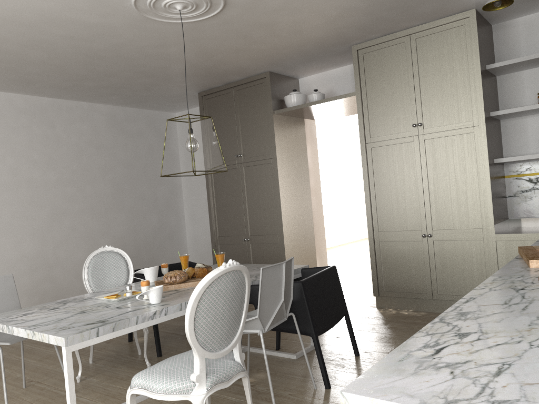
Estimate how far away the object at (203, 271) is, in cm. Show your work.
Edges: (194, 269), (212, 269)
Actual span ≈ 11.3 cm
Apparent span = 212 - 194 = 18 px
Focal length ≈ 470 px
Depth = focal length × actual span / apparent span = 470 × 11.3 / 18 = 295.1 cm
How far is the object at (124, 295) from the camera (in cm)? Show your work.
Edges: (104, 298), (140, 291)
Actual span ≈ 20.9 cm
Apparent span = √((140 - 104)² + (298 - 291)²) = 37 px
Depth = focal length × actual span / apparent span = 470 × 20.9 / 37 = 265.5 cm
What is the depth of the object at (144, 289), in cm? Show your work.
Edges: (145, 280), (145, 299)
Actual span ≈ 10.5 cm
Apparent span = 299 - 280 = 19 px
Depth = focal length × actual span / apparent span = 470 × 10.5 / 19 = 259.7 cm
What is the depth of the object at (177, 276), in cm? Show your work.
Edges: (163, 278), (188, 275)
Actual span ≈ 15.2 cm
Apparent span = √((188 - 163)² + (278 - 275)²) = 25 px
Depth = focal length × actual span / apparent span = 470 × 15.2 / 25 = 285.8 cm
